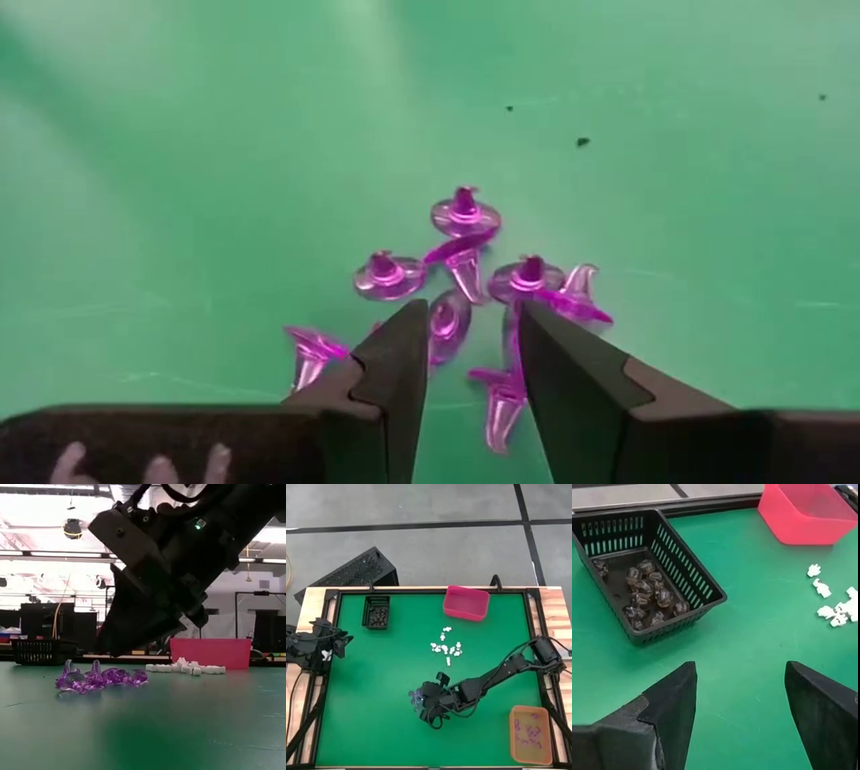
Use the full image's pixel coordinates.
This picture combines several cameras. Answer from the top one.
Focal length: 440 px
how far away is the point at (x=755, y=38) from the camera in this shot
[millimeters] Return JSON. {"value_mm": 178}
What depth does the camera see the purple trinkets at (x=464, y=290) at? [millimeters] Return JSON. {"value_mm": 143}
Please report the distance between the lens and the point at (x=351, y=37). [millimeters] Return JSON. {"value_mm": 203}
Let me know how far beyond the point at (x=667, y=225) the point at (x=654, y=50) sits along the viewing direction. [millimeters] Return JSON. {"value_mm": 33}
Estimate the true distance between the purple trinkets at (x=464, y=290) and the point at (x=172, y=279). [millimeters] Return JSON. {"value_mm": 106}
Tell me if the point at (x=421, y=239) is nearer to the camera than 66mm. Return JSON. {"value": false}
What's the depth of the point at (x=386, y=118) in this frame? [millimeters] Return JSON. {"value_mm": 180}
